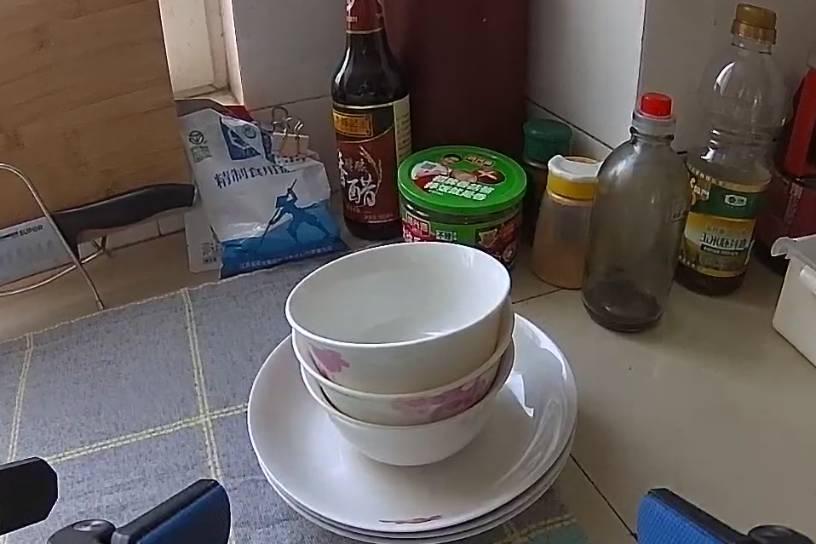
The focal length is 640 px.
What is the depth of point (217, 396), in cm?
41.4
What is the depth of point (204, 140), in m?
0.520
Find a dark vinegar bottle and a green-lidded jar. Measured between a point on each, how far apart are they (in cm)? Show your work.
Dark vinegar bottle: at (370, 94), depth ≈ 49.5 cm
Green-lidded jar: at (459, 195), depth ≈ 47.3 cm
Offset across the image ≈ 11.8 cm
Depth offset = 49.5 − 47.3 = 2.2 cm
Total distance = √(offset across the image² + depth offset²) = √(11.8² + 2.2²) = 12.0 cm
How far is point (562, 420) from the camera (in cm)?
33.6
